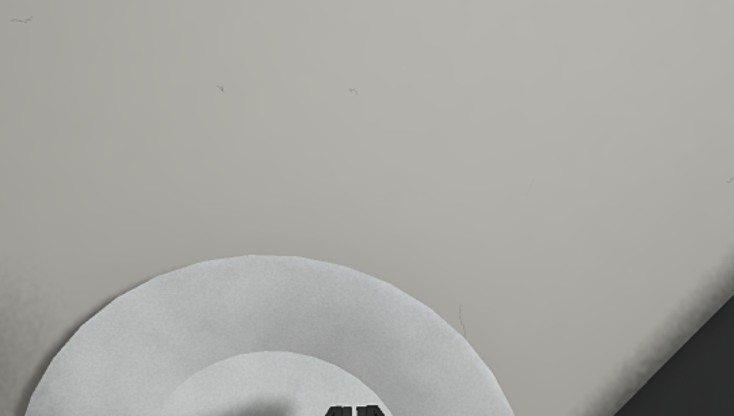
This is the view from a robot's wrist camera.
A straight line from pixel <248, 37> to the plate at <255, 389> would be 0.11 m long.
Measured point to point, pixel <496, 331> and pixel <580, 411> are 0.04 m apart.
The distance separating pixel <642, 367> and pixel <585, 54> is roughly 0.10 m.
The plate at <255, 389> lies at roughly 0.20 m from the camera.
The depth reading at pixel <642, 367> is 0.20 m.
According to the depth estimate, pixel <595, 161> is 0.19 m from the camera.
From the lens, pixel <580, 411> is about 0.20 m away.
